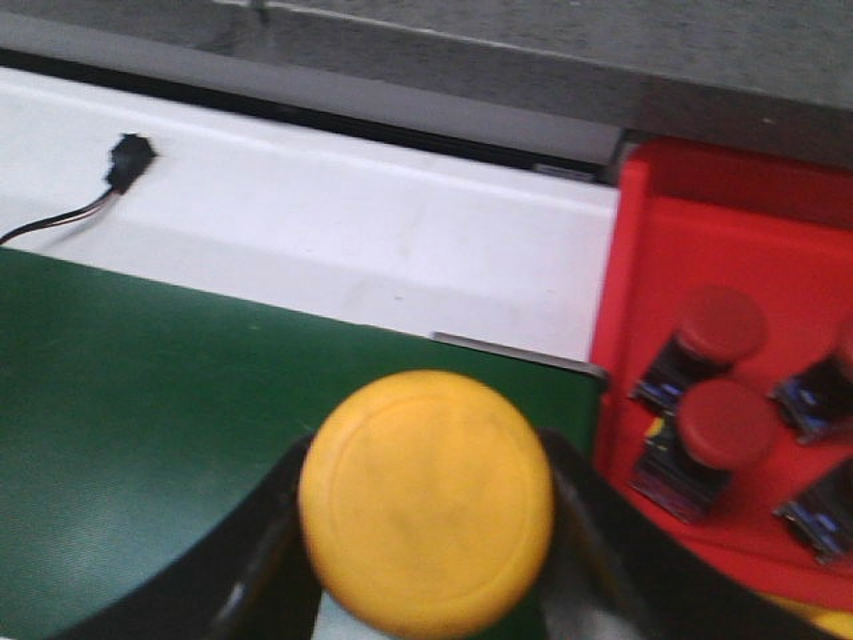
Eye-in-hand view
**Question:** Which way, left or right in the camera view, would the red button @ (727, 423) need to slide to close the horizontal gap with the yellow button @ (428, 494)?
**Answer:** left

**Question:** Shifting my gaze from the red button @ (727, 423) to the yellow button @ (428, 494) in this shot, do my eyes move left or right?
**Answer:** left

